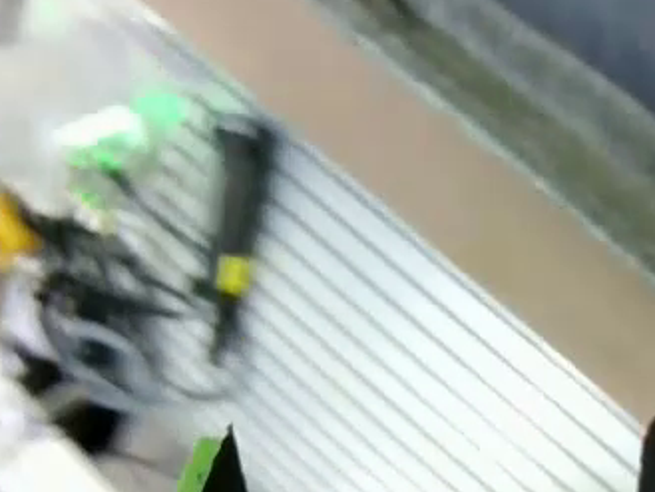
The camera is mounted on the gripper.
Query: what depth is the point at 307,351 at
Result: 68.6 cm
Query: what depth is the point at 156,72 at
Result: 66.0 cm
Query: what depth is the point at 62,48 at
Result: 64.1 cm
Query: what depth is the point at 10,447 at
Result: 86.0 cm
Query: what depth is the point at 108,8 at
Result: 67.0 cm
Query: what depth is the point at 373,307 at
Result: 62.5 cm
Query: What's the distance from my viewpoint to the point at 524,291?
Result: 38.3 cm
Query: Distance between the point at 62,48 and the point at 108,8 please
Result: 6.5 cm
